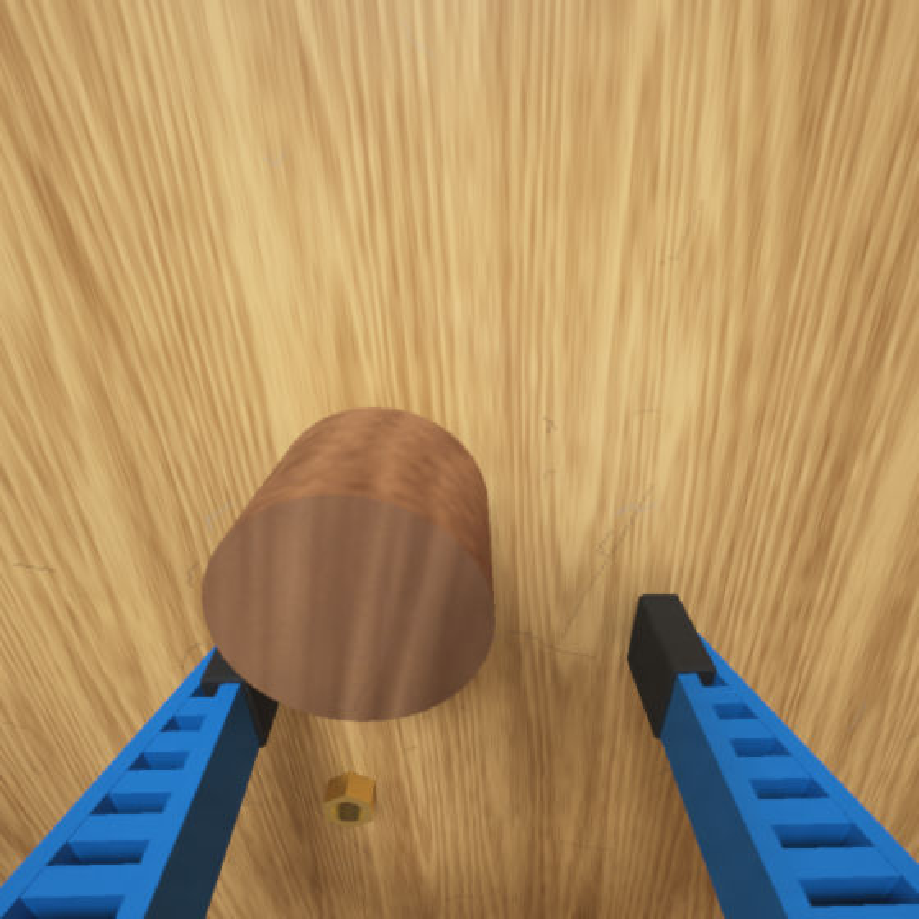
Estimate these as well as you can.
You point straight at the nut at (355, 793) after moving 1 in to the left and 2 in down.
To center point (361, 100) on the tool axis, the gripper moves 1 in to the left and 4 in up.
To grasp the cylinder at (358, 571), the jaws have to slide left.
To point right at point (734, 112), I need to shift 2 in to the right and 4 in up.
